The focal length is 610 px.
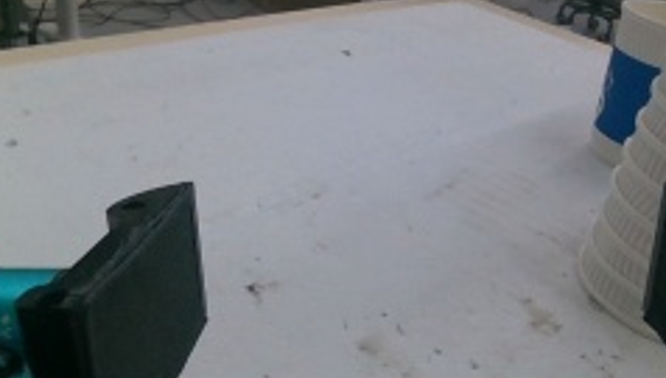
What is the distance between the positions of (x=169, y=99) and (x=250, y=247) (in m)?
0.153

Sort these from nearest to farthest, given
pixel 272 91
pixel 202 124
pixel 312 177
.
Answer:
pixel 312 177, pixel 202 124, pixel 272 91

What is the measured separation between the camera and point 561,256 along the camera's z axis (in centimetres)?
28.5

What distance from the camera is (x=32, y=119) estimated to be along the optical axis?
335mm

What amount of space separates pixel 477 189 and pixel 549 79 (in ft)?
0.734

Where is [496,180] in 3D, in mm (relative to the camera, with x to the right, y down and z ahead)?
(94, -5, 342)

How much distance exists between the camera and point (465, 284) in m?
0.258

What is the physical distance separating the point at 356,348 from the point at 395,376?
0.059 feet

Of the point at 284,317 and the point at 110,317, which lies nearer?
the point at 110,317

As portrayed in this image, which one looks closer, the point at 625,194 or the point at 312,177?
the point at 625,194

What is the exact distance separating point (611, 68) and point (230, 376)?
295 millimetres

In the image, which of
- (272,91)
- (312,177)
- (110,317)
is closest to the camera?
(110,317)

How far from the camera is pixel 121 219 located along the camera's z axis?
92mm

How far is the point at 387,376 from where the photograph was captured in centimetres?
21.0

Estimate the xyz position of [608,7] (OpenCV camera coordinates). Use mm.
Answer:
(1663, -1096, 3594)

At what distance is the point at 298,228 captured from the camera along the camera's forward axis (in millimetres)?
278

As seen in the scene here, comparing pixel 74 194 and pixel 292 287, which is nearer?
pixel 292 287

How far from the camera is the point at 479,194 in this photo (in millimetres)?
325

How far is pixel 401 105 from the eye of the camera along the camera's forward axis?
1.362 ft

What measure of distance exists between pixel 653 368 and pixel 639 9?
0.220 metres

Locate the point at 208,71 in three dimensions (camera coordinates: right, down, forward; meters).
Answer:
(-0.083, -0.079, 0.421)

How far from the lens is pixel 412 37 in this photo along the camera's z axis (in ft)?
1.811

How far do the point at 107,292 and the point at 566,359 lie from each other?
0.653 ft
